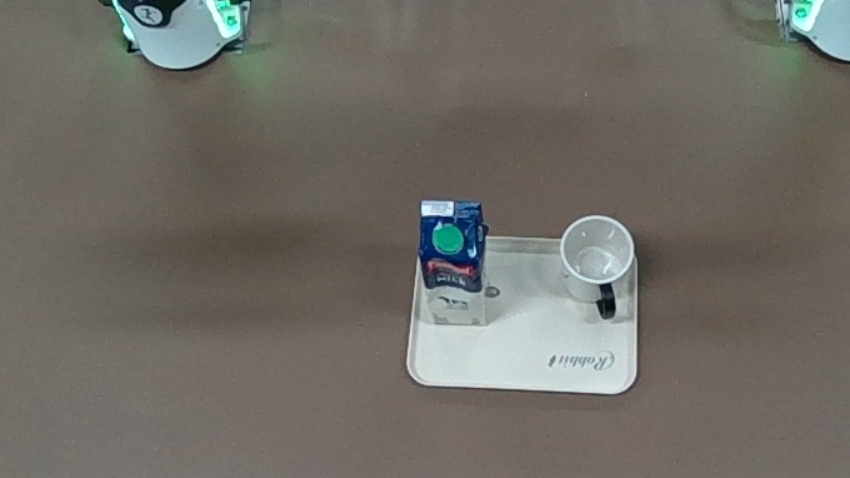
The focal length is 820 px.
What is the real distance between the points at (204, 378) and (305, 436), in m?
0.17
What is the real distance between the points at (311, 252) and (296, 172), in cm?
13.5
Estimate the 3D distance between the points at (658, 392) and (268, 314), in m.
0.54
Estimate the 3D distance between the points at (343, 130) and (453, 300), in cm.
37.6
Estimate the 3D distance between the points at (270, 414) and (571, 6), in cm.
77.2
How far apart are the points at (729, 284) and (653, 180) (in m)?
0.19
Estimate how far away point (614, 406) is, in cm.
108.3
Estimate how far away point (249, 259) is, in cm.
117.3
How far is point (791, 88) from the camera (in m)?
1.26
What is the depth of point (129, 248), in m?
1.18
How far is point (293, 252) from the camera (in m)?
1.18
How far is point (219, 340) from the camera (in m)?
1.13
